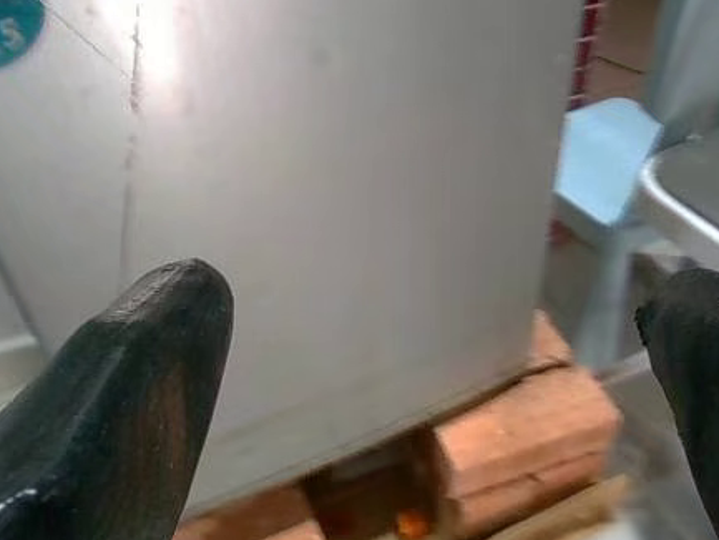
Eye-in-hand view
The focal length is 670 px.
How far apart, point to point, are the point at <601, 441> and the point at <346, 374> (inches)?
12.9in
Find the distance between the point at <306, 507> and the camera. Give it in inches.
29.7in
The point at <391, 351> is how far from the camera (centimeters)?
63.3cm
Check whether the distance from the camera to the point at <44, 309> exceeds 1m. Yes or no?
no
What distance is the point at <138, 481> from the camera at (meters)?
0.073m
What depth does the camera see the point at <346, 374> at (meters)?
0.623m
